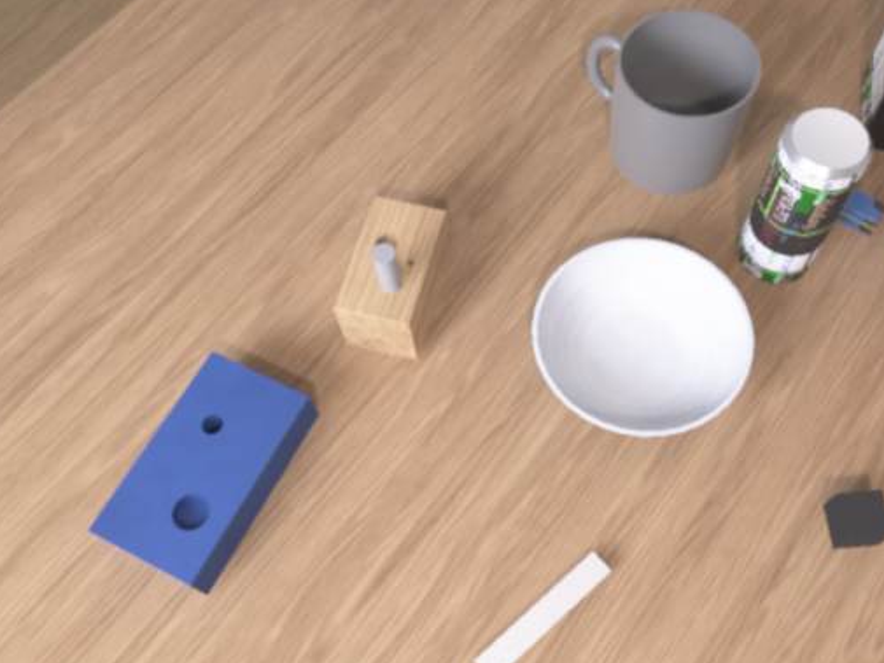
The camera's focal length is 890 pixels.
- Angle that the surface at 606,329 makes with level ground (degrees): 1
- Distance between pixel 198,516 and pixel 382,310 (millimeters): 171
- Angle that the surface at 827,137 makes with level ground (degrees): 0
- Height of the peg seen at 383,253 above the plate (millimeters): 38
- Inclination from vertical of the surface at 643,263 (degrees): 35
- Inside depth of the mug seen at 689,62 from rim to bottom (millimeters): 87
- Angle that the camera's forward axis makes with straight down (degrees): 27
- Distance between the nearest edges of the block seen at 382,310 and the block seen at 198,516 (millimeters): 54
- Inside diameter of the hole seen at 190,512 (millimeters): 23
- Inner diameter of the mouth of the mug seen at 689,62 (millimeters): 94
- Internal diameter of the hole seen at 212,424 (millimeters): 14
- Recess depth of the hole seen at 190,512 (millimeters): 11
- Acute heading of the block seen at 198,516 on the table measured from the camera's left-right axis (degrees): 62
